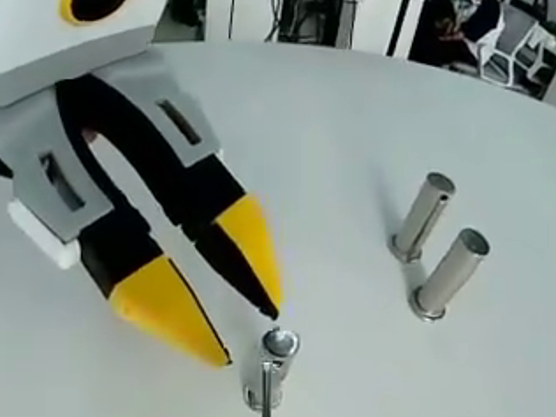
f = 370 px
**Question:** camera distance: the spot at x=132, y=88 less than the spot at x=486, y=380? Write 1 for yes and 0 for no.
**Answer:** 1

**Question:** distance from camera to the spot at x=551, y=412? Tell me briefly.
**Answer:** About 7 inches from the camera.

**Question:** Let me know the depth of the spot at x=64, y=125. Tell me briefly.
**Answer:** About 5 inches from the camera.

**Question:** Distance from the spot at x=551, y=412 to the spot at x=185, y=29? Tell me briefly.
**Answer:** Just about 139 inches.

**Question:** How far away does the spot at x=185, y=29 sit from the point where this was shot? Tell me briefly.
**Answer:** Around 121 inches.

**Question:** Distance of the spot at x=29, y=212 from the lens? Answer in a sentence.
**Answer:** Its depth is about 4 inches.

